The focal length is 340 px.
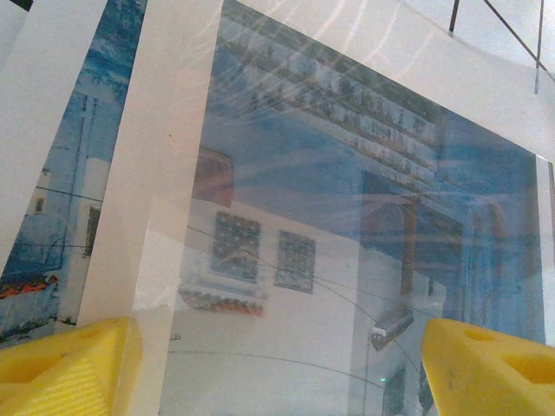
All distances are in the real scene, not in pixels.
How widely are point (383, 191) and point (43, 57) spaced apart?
0.445 ft

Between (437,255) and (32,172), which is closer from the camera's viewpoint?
(32,172)

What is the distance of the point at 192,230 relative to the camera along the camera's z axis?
11.2 cm

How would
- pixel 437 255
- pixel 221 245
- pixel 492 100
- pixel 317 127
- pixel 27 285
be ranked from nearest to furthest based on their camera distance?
1. pixel 27 285
2. pixel 221 245
3. pixel 317 127
4. pixel 437 255
5. pixel 492 100

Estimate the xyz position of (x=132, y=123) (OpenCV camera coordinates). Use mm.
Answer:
(-45, -27, 108)

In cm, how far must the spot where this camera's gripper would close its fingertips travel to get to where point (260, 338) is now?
2.6

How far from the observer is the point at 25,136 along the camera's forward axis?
0.306 ft

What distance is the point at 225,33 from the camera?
13.0 cm

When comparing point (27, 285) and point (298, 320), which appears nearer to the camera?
point (27, 285)

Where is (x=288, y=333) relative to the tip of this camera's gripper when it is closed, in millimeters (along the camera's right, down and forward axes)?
(3, 10, 29)

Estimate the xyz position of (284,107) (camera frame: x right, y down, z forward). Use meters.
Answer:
(0.004, -0.041, 0.138)

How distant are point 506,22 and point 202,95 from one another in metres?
0.256

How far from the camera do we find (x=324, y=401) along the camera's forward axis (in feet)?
0.410

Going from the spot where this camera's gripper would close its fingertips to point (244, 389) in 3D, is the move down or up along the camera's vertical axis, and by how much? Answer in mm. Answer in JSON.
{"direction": "down", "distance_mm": 25}

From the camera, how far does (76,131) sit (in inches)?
3.91

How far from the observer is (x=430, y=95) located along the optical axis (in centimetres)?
18.8

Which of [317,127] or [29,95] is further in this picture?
[317,127]

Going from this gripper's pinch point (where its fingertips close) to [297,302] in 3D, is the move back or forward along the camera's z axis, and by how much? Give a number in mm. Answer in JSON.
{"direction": "forward", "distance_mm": 32}

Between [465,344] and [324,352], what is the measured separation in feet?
0.209

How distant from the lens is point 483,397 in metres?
0.068

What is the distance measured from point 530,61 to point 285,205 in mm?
258

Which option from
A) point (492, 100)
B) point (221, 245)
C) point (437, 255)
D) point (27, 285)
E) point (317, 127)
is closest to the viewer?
point (27, 285)

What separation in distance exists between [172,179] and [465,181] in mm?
161

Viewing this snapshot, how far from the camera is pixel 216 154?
0.120 m

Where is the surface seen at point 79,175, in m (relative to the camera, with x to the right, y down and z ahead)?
(-0.057, -0.010, 0.098)

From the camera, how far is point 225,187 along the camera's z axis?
0.393 ft
